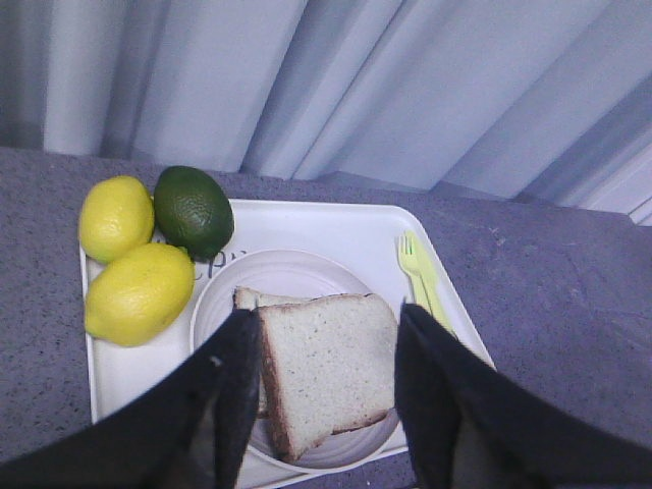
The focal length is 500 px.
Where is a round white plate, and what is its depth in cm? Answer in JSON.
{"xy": [279, 272], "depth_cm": 48.7}
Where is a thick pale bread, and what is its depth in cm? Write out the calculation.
Location: (329, 345)
Edge pixels: (322, 298), (341, 430)
Apparent size = √((341 − 322)² + (430 − 298)²) = 133 px
Actual size ≈ 10.1 cm
Depth = focal length × actual size ÷ apparent size = 500 × 10.1 ÷ 133 = 38.0 cm
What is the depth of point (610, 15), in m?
0.532
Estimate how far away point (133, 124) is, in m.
0.492
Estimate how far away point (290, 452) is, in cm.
35.0
